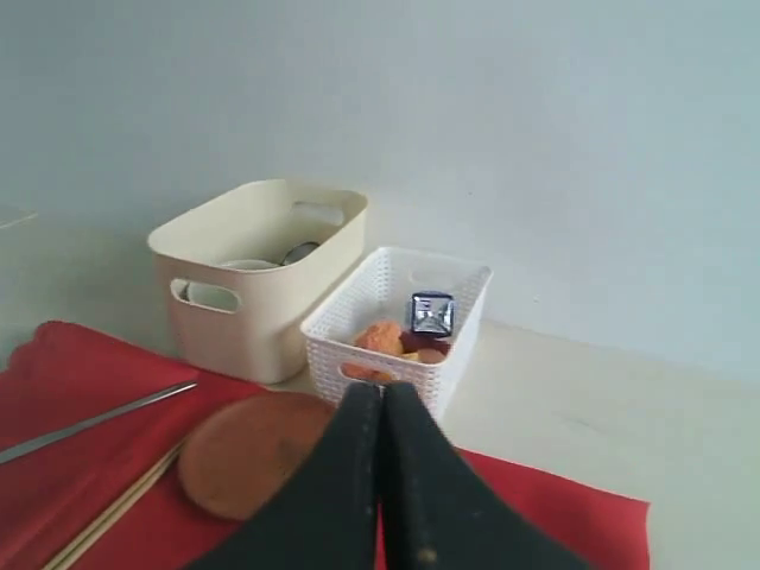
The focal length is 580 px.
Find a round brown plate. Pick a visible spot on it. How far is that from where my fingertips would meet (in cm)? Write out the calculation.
Where the fingertips would meet: pixel (385, 425), depth ≈ 12.0 cm
Round brown plate: pixel (246, 450), depth ≈ 51.4 cm
Ahead = object depth - fingertip depth = 51.4 - 12.0 = 39.4 cm
Right of the fingertips ≈ -11.6 cm
Down from the fingertips ≈ 13.2 cm
Total distance = √(ahead² + right² + down²) = √(39.4² + (-11.6)² + 13.2²) = 43.1 cm
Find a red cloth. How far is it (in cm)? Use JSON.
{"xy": [75, 373], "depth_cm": 60.6}
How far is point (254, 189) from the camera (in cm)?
75.6
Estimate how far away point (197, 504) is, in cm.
45.6
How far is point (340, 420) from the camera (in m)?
0.097
